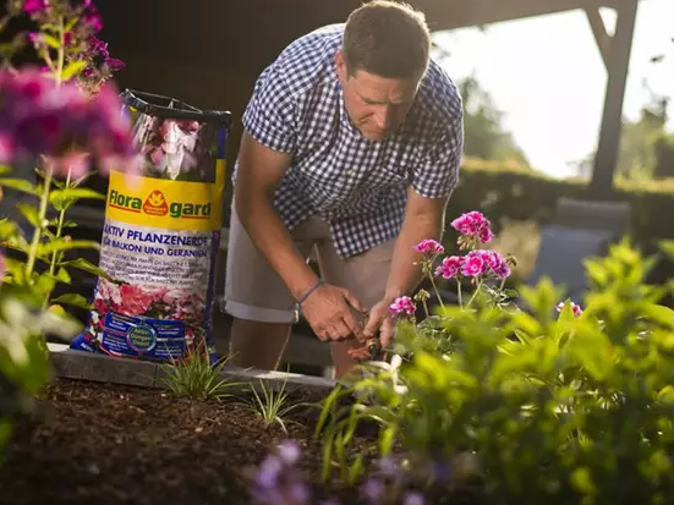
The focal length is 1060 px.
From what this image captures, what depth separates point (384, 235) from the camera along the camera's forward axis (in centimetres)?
398

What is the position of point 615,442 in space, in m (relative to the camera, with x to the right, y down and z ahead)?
(0.46, 0.31, 1.72)

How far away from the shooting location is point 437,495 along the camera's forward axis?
1.91 meters

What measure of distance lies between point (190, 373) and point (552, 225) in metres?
6.53

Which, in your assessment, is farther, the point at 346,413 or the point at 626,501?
the point at 346,413

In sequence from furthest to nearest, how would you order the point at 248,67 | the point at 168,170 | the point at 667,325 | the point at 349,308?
1. the point at 248,67
2. the point at 349,308
3. the point at 168,170
4. the point at 667,325

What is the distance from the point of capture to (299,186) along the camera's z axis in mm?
3862

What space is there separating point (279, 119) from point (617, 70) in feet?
18.5

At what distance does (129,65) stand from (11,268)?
1064cm

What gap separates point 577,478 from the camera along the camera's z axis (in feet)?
5.25

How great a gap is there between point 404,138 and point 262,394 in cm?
117

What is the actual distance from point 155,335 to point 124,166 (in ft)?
1.71

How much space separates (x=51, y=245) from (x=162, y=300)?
66cm

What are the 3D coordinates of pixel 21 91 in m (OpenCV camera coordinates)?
(-0.42, -0.22, 1.46)

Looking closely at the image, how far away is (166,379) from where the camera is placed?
2694 mm

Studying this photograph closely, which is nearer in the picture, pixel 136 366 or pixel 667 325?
pixel 667 325

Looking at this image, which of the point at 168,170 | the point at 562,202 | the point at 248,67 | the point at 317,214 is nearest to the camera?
the point at 168,170

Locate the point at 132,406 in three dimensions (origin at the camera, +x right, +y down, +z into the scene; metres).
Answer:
(-0.47, 0.36, 2.51)

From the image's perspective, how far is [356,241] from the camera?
3980 millimetres

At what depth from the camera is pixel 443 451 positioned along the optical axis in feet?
5.79

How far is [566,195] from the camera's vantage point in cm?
1186

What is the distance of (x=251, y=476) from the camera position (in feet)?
6.27
